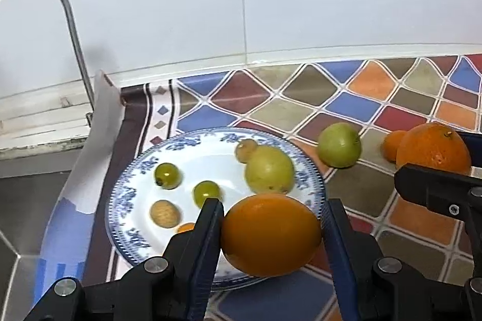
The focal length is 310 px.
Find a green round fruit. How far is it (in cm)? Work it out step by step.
Location: (339, 142)
Edges: (339, 122), (339, 168)
Apparent size = 168 - 122 = 46 px
Actual size ~ 4.9 cm
Distance = focal length * actual size / apparent size = 310 * 4.9 / 46 = 33.0 cm
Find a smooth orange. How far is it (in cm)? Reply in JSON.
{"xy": [271, 235], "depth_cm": 10.3}
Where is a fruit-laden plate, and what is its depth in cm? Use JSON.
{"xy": [203, 154], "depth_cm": 36.3}
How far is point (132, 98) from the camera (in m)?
0.442
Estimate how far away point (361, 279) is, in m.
0.075
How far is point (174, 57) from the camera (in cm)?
45.7
